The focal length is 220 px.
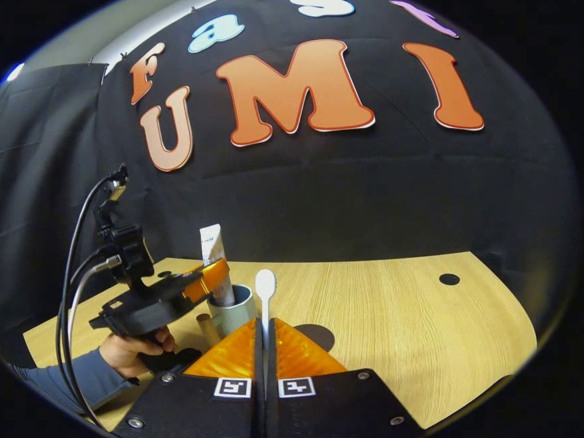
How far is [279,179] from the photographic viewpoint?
54.6 centimetres

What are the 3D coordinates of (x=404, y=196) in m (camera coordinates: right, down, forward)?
(0.272, -0.063, 0.462)

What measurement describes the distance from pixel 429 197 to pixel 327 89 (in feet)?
1.21

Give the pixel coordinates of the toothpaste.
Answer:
(214,245)

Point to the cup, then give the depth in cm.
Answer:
[235,310], 28.4 cm

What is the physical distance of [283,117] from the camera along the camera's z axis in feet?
1.52

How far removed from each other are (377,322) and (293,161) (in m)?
0.44

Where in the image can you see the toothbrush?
(266, 295)

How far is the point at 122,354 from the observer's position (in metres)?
0.13

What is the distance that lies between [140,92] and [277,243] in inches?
33.79

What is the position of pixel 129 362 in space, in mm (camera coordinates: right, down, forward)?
(-176, 185, 132)

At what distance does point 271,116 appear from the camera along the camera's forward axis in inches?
18.53

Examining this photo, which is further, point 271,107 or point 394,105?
point 271,107

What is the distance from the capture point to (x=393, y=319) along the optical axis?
1.064 ft

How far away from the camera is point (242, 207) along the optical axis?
617mm

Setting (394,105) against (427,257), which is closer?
(394,105)

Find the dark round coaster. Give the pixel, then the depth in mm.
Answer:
(319,335), 320 mm

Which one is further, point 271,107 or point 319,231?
point 319,231

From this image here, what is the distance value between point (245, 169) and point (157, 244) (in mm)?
605

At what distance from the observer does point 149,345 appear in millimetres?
159

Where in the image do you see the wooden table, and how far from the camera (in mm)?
(400, 315), 330 mm

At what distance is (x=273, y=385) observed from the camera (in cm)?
6.5
